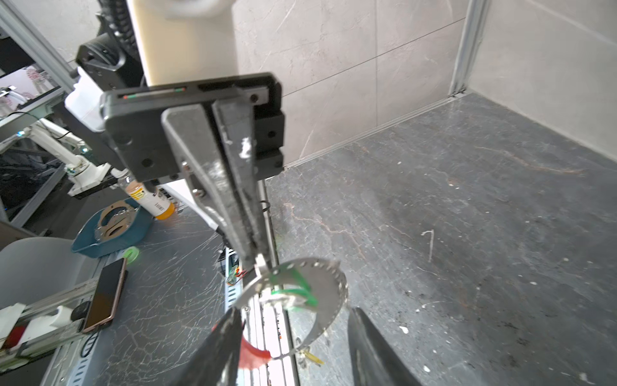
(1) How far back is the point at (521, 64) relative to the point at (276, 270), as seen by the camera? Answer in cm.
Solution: 44.7 cm
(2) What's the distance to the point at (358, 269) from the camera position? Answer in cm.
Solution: 44.3 cm
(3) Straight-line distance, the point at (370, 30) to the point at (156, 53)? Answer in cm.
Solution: 64.9 cm
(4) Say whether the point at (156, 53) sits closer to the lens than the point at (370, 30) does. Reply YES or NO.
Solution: YES
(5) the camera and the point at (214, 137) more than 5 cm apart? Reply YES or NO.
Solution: YES
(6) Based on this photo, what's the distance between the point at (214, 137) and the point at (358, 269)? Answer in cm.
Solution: 41.4 cm
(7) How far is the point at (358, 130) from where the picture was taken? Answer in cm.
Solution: 77.1 cm
